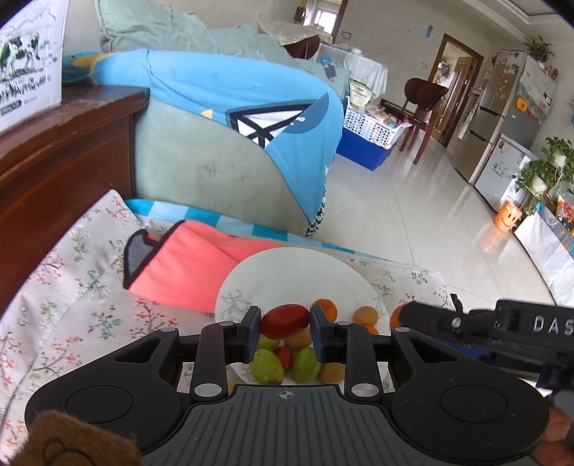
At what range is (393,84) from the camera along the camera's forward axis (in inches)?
140.29

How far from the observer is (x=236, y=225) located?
1.366 ft

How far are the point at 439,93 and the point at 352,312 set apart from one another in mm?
2431

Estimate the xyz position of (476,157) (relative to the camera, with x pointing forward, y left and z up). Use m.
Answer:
(2.349, -2.138, 1.022)

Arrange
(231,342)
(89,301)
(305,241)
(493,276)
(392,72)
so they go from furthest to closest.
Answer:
1. (392,72)
2. (493,276)
3. (305,241)
4. (89,301)
5. (231,342)

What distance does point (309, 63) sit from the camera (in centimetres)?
151.9

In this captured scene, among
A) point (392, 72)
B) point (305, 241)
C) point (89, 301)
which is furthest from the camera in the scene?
point (392, 72)

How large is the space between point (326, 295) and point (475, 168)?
303.1cm

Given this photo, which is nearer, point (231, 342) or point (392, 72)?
point (231, 342)

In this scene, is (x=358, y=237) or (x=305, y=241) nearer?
(x=305, y=241)

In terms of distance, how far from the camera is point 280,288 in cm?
31.1

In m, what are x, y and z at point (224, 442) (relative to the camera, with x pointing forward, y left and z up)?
(0.043, 0.013, -0.040)

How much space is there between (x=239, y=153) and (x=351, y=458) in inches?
14.82

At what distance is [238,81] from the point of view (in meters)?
0.299

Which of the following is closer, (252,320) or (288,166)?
(252,320)

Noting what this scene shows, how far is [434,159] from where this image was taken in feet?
8.889

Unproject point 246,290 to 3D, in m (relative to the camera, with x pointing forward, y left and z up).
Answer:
(0.288, 0.045, -0.047)

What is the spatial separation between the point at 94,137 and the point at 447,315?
0.403 metres

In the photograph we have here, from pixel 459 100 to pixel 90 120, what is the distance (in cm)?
500.4

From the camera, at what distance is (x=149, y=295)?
25.3cm

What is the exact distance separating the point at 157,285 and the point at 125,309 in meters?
0.048

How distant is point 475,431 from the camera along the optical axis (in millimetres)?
37

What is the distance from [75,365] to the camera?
7.10 inches
